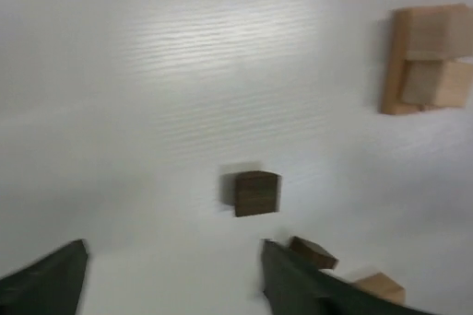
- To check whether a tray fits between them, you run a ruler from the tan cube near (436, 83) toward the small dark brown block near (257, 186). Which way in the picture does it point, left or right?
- Left.
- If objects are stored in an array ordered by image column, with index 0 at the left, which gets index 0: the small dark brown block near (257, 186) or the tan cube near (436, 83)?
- The small dark brown block.
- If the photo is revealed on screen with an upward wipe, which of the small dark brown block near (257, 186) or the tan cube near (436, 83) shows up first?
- The small dark brown block.
